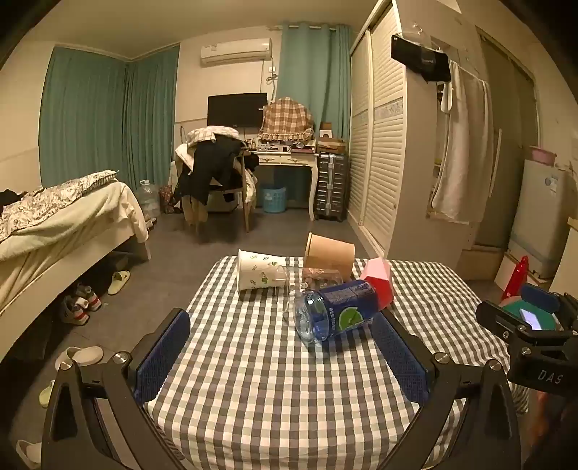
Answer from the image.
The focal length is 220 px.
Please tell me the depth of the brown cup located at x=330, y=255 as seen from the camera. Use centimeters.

Its depth is about 38.0 centimeters.

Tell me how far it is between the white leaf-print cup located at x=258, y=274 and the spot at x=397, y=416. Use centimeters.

approx 29.3 centimeters

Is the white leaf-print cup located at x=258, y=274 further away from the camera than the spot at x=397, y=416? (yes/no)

yes

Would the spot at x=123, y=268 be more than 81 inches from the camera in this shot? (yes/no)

no

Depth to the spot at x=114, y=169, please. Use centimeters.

Maybe 247.6 centimeters.

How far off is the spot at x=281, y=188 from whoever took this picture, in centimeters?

The camera is 243.1 centimeters from the spot at x=281, y=188.

